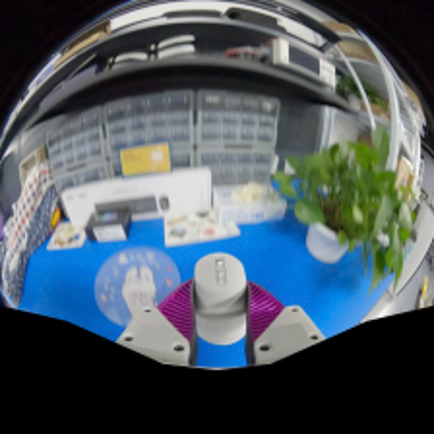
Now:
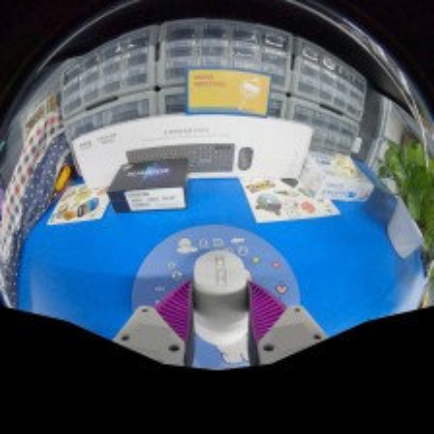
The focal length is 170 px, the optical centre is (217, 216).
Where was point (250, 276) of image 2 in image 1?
[152, 274]
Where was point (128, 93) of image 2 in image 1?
[92, 162]
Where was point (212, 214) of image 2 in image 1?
[140, 241]
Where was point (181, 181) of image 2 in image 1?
[122, 222]
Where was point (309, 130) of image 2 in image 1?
[208, 174]
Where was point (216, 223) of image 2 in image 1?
[141, 246]
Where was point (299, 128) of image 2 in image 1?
[199, 174]
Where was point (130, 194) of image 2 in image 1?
[96, 229]
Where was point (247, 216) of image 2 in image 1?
[161, 241]
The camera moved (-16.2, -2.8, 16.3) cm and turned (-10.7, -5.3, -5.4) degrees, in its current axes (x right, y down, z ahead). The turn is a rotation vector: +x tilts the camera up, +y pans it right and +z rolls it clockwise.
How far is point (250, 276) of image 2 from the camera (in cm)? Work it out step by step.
Same point in image 1: (152, 274)
Lens distortion: too large to triangulate
Depth by eye ≈ 20.9 cm
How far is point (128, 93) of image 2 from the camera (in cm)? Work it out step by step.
Same point in image 1: (92, 162)
Lens distortion: too large to triangulate
Depth by eye ≈ 24.8 cm
